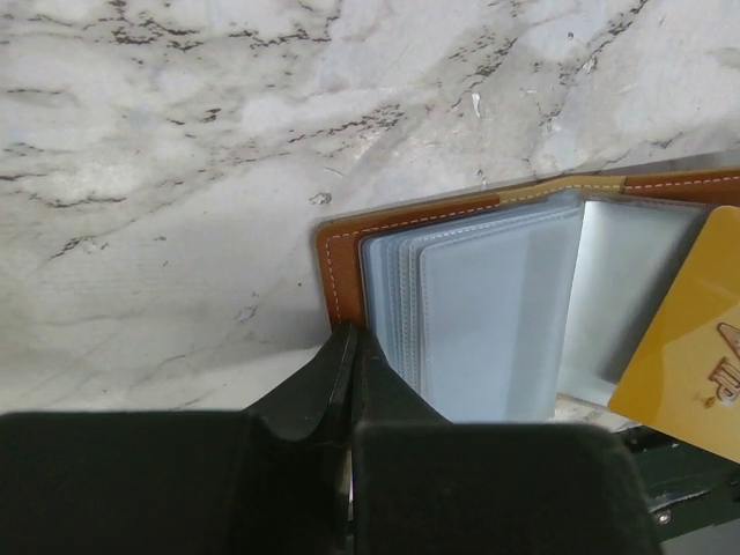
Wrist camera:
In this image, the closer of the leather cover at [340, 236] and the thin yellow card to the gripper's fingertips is the leather cover.
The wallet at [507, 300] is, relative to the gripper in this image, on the right.
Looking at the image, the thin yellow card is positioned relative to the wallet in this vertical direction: down.
